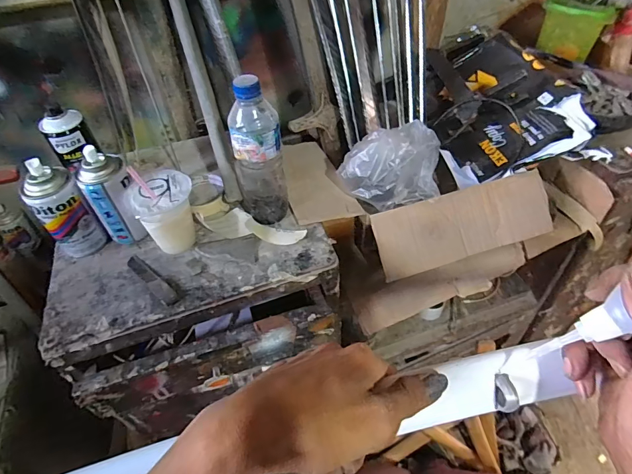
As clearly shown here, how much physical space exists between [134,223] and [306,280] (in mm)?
269

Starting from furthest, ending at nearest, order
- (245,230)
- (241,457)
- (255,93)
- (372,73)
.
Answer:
1. (372,73)
2. (245,230)
3. (255,93)
4. (241,457)

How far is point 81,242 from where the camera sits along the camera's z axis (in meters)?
0.566

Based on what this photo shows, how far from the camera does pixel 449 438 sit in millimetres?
1149

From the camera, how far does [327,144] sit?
2.400 ft

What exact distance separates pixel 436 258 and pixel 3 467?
95.3cm

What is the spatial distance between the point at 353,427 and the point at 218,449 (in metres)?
0.066

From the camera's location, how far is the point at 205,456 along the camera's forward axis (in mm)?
180

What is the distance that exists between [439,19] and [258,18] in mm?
398

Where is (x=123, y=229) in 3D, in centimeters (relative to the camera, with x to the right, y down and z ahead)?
(-28.5, -1.3, 57.9)

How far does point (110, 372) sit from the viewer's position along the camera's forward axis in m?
0.523

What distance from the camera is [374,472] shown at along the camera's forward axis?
108.3 cm

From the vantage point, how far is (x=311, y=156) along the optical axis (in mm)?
729

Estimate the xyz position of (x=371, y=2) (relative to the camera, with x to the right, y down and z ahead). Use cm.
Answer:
(9.4, -40.3, 64.4)

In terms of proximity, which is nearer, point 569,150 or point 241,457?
point 241,457

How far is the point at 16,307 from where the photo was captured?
3.186 feet

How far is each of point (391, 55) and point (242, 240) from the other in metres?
0.421

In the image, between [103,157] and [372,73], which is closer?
[103,157]

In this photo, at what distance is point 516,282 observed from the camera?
957mm

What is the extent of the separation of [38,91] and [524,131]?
0.936 meters

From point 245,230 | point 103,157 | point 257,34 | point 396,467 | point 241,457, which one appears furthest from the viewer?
point 396,467

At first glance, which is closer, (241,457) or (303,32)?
(241,457)

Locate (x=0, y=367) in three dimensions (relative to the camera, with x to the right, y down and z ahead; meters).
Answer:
(-0.709, 0.292, 0.904)
